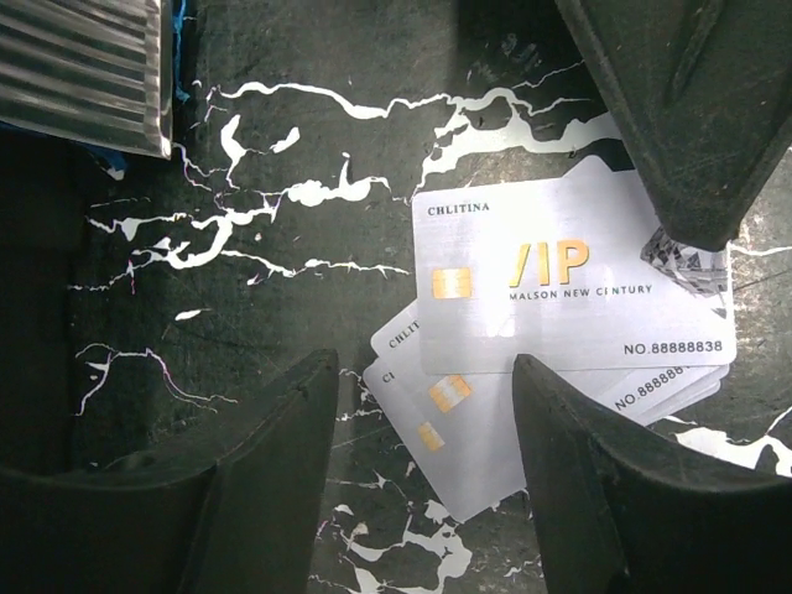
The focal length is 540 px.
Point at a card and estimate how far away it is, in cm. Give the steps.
Position in the image: (555, 277)
Edges: (417, 282), (726, 266)
Size in the image = √((726 - 417)² + (282 - 266)²) = 309 px
Real size ≈ 8.4 cm
Depth = focal length · real size / size in the image = 540 · 8.4 / 309 = 14.7 cm
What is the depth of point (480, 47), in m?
0.164
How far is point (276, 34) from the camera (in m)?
0.180
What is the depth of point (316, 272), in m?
0.176
